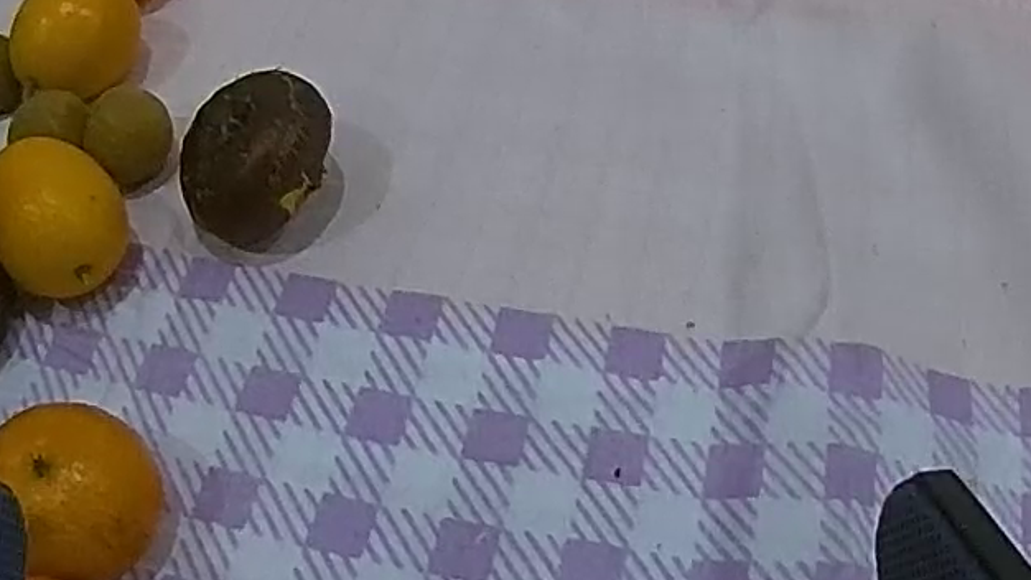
What's the actual width across the dark brown round fruit at x=252, y=142?
42 millimeters.
how far away is the dark brown round fruit at x=252, y=142 from the camera in this shot
230 millimeters.
